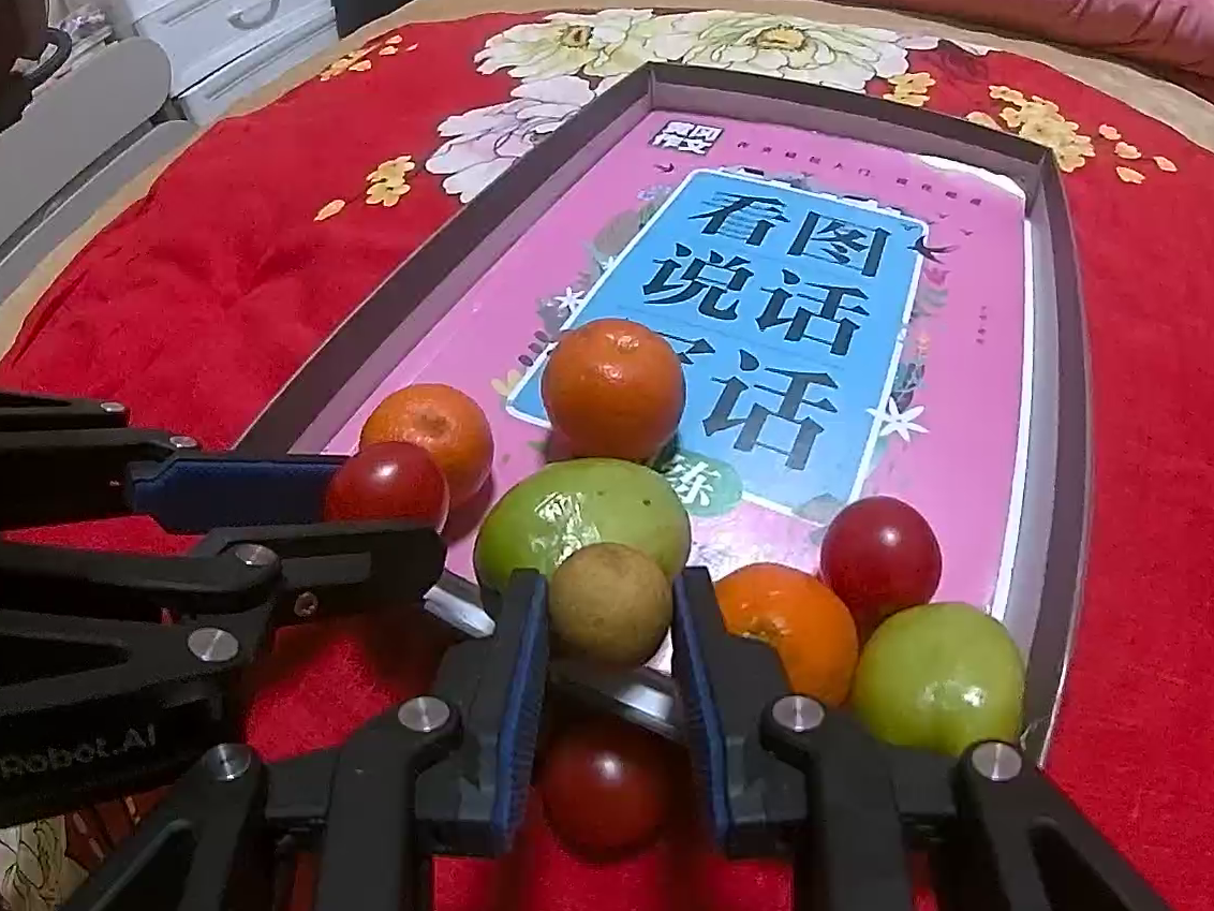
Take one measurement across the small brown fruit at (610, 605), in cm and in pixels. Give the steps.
Actual size ≈ 2.2 cm
Edges: (610, 543), (610, 664)
Size in the image = 664 − 543 = 121 px
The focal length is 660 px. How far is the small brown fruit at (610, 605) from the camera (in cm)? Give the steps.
Depth = focal length × actual size ÷ size in the image = 660 × 2.2 ÷ 121 = 12.0 cm
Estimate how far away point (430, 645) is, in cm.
16.9
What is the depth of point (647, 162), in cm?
31.4
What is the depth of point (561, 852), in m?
0.132
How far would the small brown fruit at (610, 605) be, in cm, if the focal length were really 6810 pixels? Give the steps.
Depth = focal length × actual size ÷ size in the image = 6810 × 2.2 ÷ 121 = 123.8 cm
